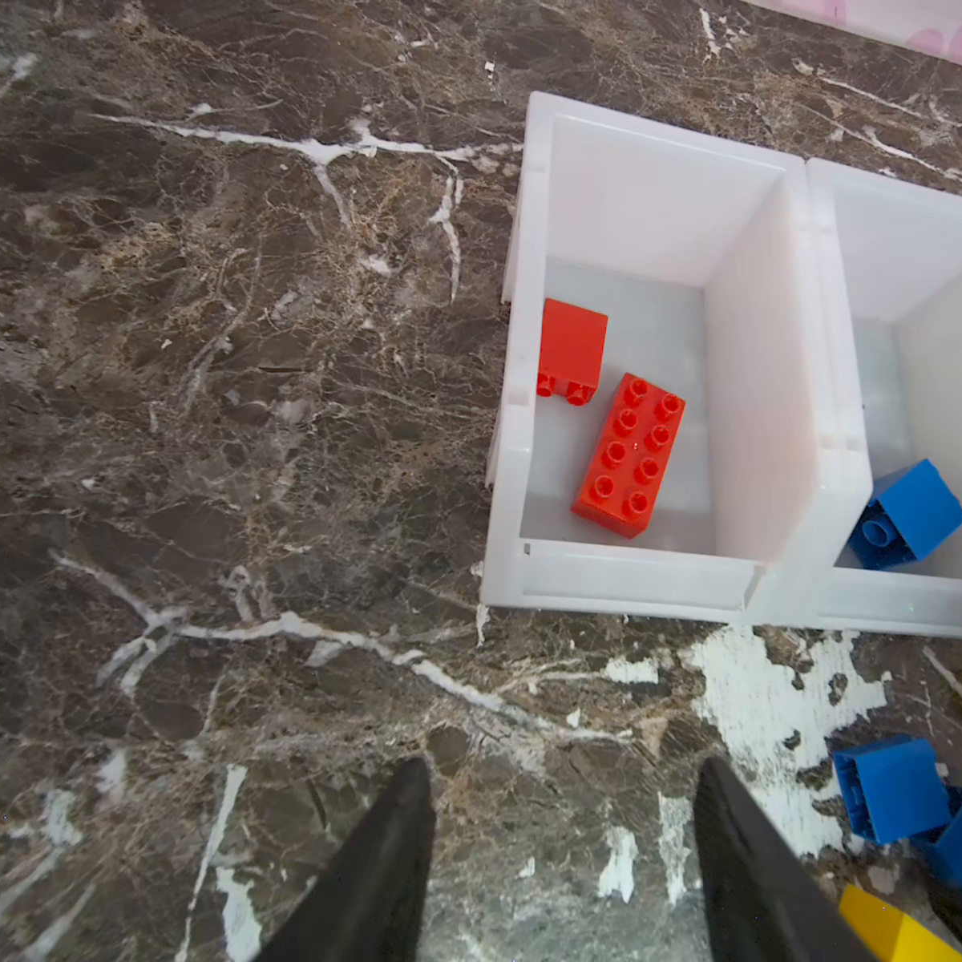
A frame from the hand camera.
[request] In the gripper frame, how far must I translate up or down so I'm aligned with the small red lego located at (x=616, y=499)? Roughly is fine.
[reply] 25 millimeters down
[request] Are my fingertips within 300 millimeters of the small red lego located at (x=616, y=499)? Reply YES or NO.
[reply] YES
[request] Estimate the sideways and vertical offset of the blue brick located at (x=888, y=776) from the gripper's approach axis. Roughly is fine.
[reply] 141 millimeters right, 121 millimeters down
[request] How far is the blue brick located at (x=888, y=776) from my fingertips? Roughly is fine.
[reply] 206 millimeters
